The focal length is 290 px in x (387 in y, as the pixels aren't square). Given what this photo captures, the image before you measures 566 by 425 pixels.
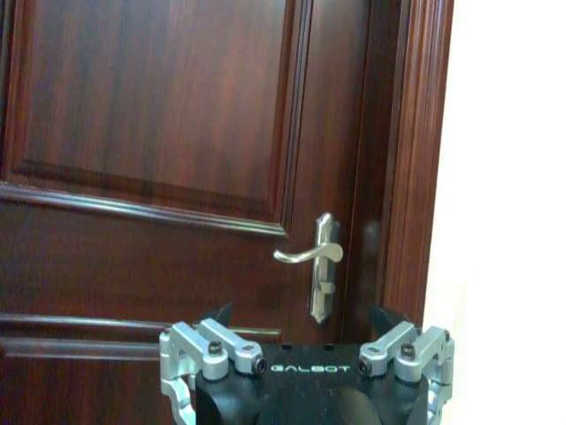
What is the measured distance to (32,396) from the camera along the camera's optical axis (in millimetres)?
433

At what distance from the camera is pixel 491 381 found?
504mm

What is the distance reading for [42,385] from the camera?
436 millimetres

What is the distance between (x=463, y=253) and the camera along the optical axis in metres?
0.48

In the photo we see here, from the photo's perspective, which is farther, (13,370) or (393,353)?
(13,370)

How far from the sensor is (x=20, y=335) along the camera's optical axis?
1.407 ft

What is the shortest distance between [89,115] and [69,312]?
229mm

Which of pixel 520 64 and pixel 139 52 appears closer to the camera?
pixel 139 52

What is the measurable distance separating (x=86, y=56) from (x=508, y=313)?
773 mm

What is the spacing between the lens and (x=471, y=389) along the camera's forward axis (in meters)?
0.49

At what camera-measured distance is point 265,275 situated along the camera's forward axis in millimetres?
508

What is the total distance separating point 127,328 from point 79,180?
0.19m

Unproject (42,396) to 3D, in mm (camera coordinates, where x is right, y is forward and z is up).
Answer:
(-374, 436, -208)

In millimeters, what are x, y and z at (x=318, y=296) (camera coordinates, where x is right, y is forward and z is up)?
(59, 517, -109)

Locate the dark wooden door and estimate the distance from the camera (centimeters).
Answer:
(159,133), 46.1 centimeters

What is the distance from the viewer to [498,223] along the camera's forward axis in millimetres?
499

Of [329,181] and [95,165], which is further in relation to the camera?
[329,181]

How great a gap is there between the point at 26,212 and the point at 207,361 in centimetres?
46.1
